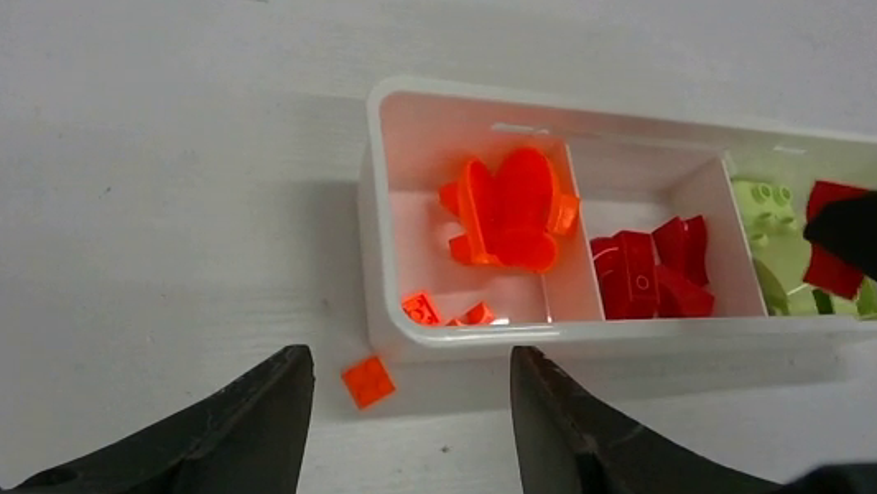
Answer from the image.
Image-space vertical direction needed to move the white three-compartment tray @ (640, 172) onto the orange lego @ (369, 382): up or down? Down
The orange lego @ (369, 382) is the destination. Which way should the white three-compartment tray @ (640, 172) be pushed: left or right? Left
Would the orange lego @ (369, 382) be too wide to fit between fingers spread 0.027 meters apart? (Y/N) N
